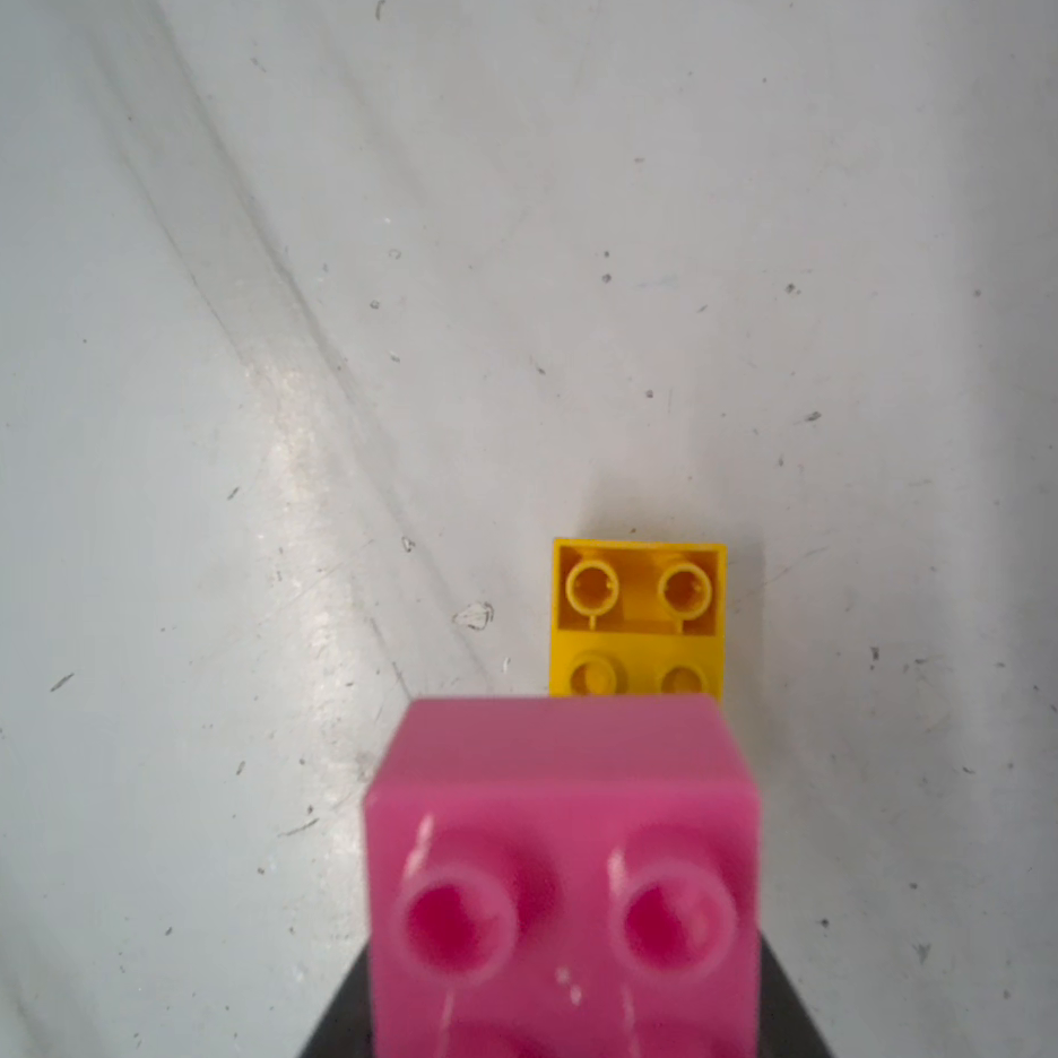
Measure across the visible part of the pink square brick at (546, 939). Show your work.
Real size ≈ 3.2 cm
Edges: (370, 940), (757, 938)
Size in pixels = √((757 − 370)² + (940 − 938)²) = 387 px
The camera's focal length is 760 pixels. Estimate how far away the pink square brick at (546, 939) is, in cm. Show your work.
Distance = focal length × real size / size in pixels = 760 × 3.2 / 387 = 6.3 cm
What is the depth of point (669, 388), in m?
0.153
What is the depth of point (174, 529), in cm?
16.3
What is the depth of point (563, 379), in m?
0.154
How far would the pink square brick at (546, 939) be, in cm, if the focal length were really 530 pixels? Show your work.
Distance = focal length × real size / size in pixels = 530 × 3.2 / 387 = 4.4 cm
